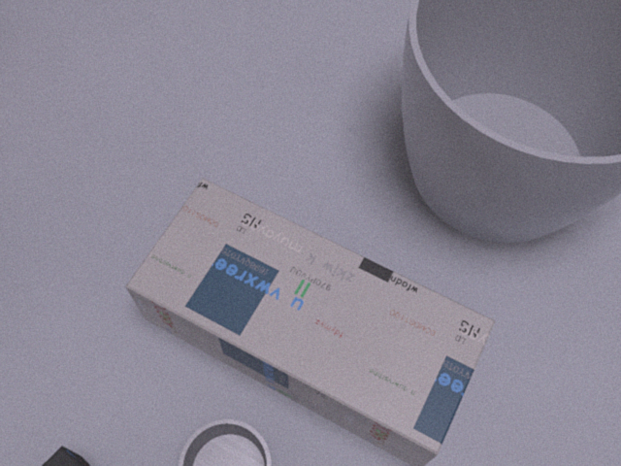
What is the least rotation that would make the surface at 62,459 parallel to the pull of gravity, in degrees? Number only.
89

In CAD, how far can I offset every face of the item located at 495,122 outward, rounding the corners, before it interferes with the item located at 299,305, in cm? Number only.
4.2

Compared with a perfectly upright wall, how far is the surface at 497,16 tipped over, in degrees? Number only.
9

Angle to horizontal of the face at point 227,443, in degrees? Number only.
0

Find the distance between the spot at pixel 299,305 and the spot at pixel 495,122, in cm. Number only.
15.6

